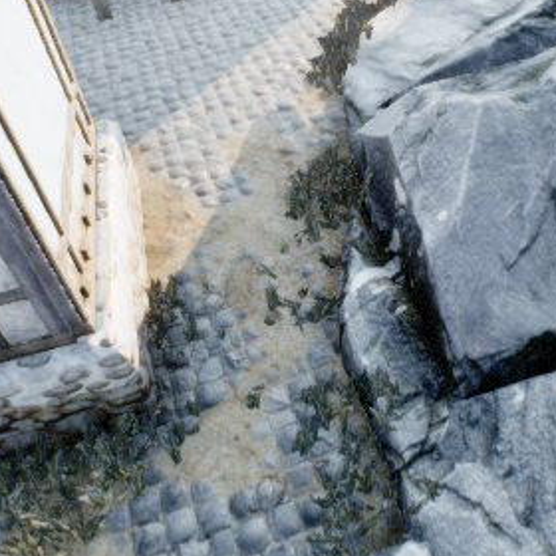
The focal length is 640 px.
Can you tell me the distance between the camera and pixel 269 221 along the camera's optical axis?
7.23m

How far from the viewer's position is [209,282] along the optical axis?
6.77m

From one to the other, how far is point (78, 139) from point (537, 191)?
4444mm

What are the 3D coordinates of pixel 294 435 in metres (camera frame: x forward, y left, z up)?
(5.57, -0.14, -1.26)

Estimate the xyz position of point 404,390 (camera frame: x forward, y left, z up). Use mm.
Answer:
(5452, -1040, -875)

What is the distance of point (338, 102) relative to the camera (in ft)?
28.0

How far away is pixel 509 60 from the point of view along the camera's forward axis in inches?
252

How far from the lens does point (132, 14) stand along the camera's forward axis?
11.2 meters

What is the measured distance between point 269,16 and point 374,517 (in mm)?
8358

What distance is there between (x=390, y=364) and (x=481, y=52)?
3428 millimetres

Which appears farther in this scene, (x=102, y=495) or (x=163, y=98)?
(x=163, y=98)

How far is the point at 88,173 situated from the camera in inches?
253

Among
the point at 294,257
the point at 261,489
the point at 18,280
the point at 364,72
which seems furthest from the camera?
the point at 364,72

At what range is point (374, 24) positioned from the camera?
9.32 meters

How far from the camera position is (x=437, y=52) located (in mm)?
8020

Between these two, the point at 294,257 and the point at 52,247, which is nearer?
the point at 52,247

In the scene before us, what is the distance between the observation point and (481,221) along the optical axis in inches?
213

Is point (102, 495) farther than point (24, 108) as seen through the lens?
Yes

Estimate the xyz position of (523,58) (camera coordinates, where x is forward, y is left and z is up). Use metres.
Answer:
(6.43, -2.60, 2.34)

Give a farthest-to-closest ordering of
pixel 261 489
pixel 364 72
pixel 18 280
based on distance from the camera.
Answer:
pixel 364 72
pixel 261 489
pixel 18 280

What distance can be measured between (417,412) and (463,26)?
19.0 feet

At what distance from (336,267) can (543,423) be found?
2504 millimetres

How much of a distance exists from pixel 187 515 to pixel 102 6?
9.21m
